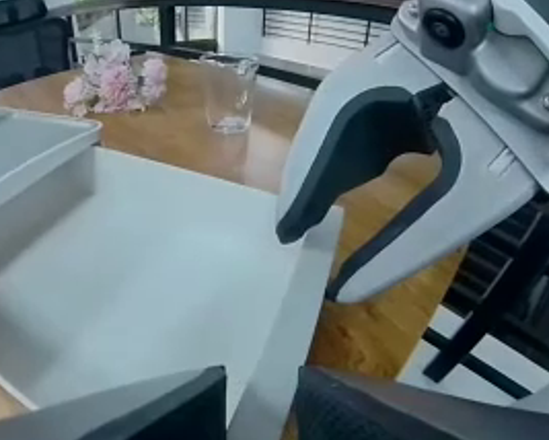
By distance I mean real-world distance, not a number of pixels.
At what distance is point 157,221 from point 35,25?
185.1cm

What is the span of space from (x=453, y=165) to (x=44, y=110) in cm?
66.9

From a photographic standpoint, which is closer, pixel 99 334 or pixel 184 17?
pixel 99 334

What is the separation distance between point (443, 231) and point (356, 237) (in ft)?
0.546

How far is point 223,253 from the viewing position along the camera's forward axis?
8.12 inches

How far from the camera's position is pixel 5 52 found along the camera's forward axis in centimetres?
116.3

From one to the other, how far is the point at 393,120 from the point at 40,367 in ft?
0.739

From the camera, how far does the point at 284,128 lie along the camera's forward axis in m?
0.468

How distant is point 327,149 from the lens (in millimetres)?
146

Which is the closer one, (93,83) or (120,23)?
(93,83)

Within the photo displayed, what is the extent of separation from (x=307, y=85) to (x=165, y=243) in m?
0.648

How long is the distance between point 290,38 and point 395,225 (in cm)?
684.2

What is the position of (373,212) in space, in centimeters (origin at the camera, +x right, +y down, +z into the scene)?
(10.2, -0.8, 31.5)

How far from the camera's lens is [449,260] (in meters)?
0.270

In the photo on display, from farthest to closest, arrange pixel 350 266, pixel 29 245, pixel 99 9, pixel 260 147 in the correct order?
pixel 99 9 → pixel 260 147 → pixel 29 245 → pixel 350 266

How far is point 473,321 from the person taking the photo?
2.268 feet

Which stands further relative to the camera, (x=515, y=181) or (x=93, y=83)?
(x=93, y=83)

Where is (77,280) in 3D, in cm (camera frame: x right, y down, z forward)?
(-13.9, 4.3, 19.4)

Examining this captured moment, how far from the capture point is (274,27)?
19.506 feet

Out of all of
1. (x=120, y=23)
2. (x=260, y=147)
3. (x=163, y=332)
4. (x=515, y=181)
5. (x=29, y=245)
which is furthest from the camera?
(x=120, y=23)

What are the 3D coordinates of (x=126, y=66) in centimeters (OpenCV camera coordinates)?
(-24.5, -25.9, 46.0)

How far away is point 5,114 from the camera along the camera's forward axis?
253 millimetres

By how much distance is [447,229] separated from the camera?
11.4 cm
